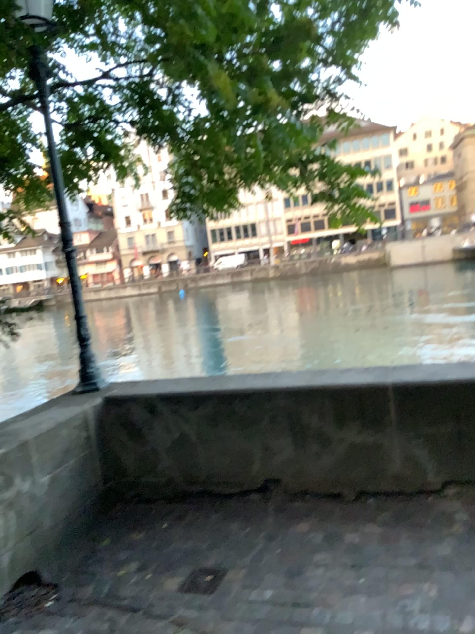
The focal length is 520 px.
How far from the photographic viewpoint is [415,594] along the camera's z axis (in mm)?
2270

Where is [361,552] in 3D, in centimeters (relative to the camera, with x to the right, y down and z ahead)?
(63, 122, 263)

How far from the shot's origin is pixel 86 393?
3.67m

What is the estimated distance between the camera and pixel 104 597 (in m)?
2.66

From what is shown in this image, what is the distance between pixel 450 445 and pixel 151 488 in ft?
6.52

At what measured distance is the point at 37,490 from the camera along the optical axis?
115 inches

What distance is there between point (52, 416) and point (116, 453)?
0.70 m

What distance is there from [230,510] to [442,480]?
1.30 metres

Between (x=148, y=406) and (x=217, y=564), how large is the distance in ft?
3.99

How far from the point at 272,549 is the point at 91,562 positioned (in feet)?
3.49

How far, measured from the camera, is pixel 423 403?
3020mm

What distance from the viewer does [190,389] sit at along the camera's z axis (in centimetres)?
358

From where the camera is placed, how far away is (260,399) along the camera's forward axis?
11.0 feet

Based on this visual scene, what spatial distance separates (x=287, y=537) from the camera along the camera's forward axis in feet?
9.47

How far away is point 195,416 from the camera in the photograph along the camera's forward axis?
3.52 metres

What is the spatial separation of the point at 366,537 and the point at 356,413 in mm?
702

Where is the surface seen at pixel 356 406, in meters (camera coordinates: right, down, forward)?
(0.72, 0.58, 3.15)

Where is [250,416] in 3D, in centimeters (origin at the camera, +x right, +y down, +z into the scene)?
(9, 69, 339)
